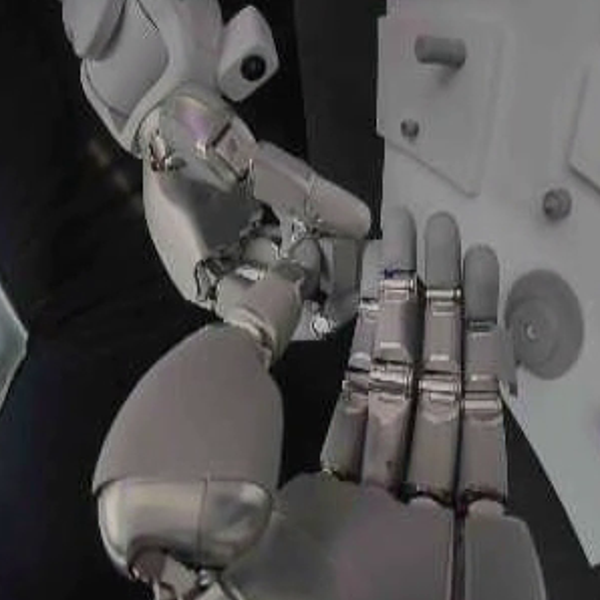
When you look at this photo, can you tell me which of the two, pixel (113, 313) or pixel (536, 228), is positioned farther away from the camera that took it?

pixel (113, 313)

is pixel (554, 343) nearer to camera compared to pixel (429, 69)

Yes.

I'm trying to figure out if pixel (95, 252) or pixel (508, 63) is closer to the camera. Which?

pixel (508, 63)

Estimate how far from the lens the small toothed gear at (544, 327) is. In metres, please. Leave out the unit.

0.132

